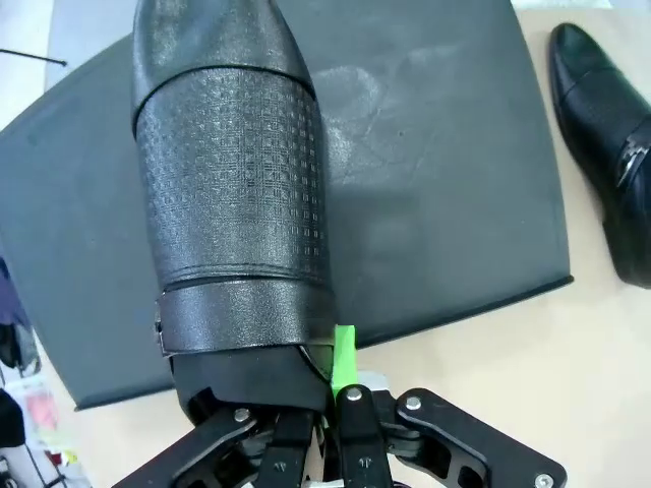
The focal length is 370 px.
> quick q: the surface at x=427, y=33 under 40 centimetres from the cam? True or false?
true
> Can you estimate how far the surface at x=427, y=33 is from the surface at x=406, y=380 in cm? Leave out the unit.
27.0
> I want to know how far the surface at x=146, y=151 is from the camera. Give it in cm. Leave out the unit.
11.8
